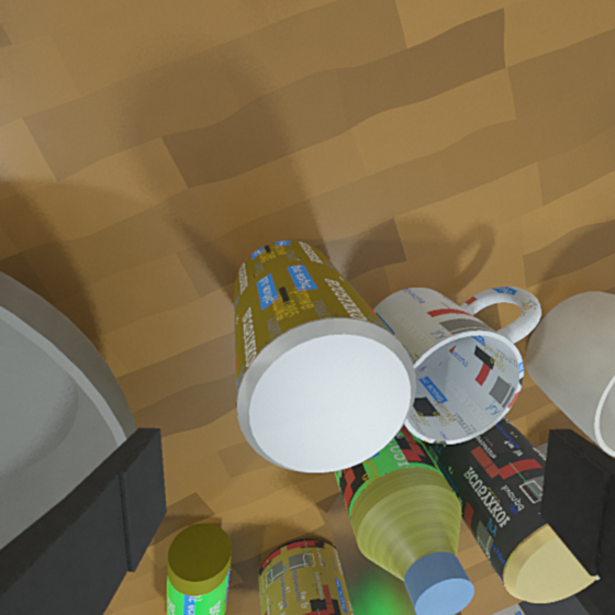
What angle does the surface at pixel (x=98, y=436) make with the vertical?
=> About 43°.
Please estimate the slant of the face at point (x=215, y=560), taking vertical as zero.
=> About 0°.
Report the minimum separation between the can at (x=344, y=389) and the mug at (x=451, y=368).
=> About 2.6cm.
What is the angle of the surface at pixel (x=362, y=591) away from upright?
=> About 0°.
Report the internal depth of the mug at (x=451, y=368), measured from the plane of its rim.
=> About 6.2cm.
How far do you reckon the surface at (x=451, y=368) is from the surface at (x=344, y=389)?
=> About 16.7cm.
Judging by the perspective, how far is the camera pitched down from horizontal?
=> About 65°.
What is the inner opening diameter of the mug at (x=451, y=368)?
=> About 6.9cm.
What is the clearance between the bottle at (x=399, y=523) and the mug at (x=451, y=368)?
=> About 1.3cm.
